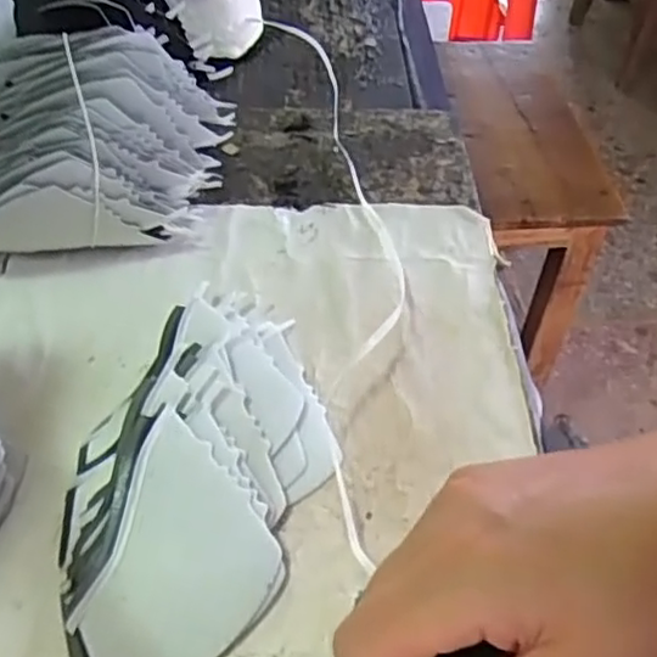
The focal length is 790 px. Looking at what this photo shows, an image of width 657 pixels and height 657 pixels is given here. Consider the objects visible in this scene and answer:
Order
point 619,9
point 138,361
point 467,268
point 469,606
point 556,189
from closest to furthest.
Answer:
point 469,606 → point 138,361 → point 467,268 → point 556,189 → point 619,9

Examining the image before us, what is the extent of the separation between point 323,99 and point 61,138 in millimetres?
197

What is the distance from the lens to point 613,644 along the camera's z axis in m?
0.21

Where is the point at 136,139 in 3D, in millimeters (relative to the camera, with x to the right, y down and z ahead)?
(-89, -88, 360)

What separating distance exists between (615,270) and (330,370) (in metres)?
1.25

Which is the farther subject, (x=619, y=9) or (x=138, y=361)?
(x=619, y=9)

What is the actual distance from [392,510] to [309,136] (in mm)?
237

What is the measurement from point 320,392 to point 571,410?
0.99 metres

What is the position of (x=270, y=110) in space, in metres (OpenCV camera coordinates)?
(-0.036, -0.135, 0.475)

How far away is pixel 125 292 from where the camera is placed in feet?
1.22

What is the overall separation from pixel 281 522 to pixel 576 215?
58.6 cm

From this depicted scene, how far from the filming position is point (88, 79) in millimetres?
348

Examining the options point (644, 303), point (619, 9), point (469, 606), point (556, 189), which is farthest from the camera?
point (619, 9)

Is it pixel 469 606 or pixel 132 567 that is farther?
pixel 132 567

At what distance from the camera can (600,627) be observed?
21.4 centimetres

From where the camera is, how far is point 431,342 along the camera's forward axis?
0.36 metres

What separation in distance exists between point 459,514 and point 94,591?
12.7 cm

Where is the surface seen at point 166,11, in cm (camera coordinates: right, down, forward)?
(-9.8, -19.2, 46.2)

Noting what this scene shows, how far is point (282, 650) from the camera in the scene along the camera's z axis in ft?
0.90

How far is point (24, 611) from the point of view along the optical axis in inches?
10.91

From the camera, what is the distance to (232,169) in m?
0.43

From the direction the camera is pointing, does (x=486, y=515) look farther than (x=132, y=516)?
No

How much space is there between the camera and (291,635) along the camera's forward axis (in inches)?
10.90
